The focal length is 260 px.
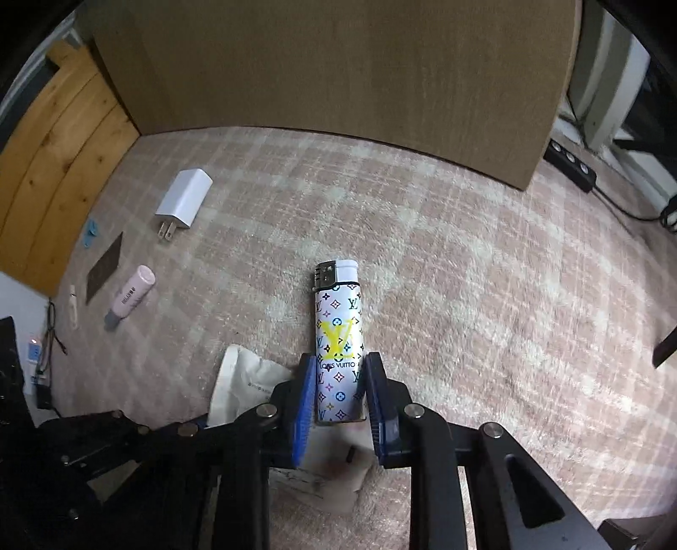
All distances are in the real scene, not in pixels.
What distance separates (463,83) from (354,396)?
0.173 metres

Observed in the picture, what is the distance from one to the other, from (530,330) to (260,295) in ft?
0.510

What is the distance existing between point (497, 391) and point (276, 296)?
0.133 metres

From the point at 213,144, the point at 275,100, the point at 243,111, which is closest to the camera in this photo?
the point at 275,100

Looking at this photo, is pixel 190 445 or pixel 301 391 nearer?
pixel 190 445

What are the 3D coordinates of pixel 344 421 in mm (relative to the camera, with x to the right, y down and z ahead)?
(1, 59, 112)

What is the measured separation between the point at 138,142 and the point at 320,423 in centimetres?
51.0

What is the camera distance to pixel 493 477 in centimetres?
4.8

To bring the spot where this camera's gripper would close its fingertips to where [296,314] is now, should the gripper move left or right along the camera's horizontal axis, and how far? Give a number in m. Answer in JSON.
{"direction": "left", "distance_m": 0.026}

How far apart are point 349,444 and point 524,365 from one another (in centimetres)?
9.8

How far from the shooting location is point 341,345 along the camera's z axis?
12.1 centimetres

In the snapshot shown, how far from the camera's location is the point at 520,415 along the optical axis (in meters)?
0.102

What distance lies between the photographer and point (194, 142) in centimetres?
23.1

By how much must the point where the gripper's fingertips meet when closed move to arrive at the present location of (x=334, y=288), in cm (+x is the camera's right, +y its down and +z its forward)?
(-0.4, -3.9, 0.0)

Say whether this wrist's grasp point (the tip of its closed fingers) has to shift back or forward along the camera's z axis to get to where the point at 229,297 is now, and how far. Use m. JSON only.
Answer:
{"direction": "forward", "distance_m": 0.029}

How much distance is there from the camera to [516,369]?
0.359 feet

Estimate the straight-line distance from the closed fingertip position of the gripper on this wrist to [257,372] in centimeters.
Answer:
4.7

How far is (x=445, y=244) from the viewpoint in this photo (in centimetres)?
13.6

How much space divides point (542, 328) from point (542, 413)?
47 mm

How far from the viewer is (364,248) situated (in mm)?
146

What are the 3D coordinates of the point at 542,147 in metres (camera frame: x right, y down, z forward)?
(0.116, -0.084, 0.100)

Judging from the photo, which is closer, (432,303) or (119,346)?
(432,303)

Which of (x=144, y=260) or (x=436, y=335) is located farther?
(x=144, y=260)

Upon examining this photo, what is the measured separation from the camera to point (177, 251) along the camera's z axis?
0.183 m

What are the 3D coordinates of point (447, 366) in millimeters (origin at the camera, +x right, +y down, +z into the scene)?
(52, 36, 119)

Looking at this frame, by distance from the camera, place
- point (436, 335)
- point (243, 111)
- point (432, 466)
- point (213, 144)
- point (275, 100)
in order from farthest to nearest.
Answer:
point (213, 144), point (243, 111), point (275, 100), point (436, 335), point (432, 466)

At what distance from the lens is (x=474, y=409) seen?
0.359 ft
